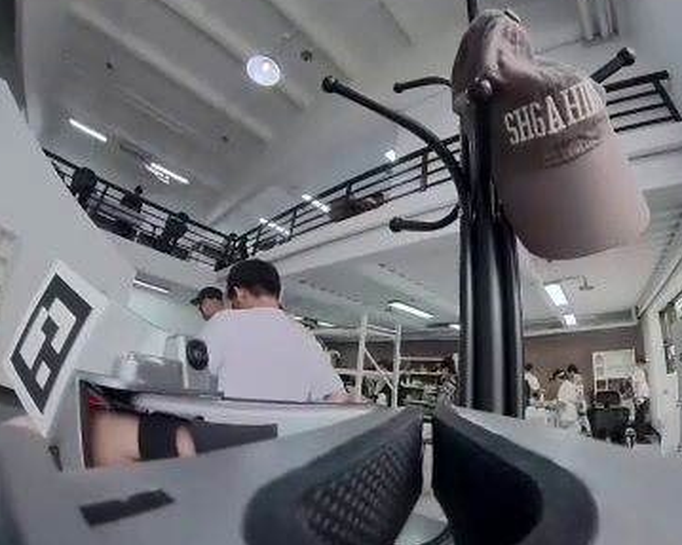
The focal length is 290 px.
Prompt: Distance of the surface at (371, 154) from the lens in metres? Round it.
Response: Estimated at 5.0m.

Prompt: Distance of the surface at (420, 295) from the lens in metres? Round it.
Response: Estimated at 4.8m.

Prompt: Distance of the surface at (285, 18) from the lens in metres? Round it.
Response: Estimated at 3.9m.

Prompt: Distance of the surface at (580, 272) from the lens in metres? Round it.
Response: Estimated at 3.0m.

